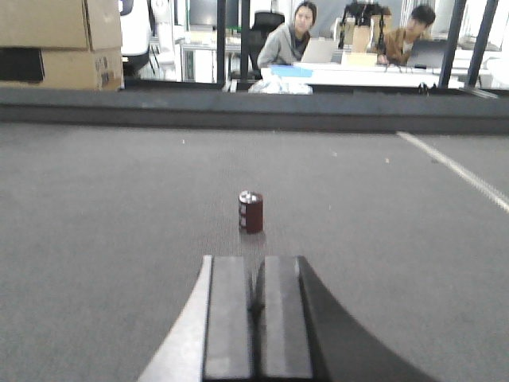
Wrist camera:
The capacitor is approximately 2.7 centimetres in width.
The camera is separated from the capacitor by 44.5 centimetres.
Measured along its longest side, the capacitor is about 4.8 centimetres.
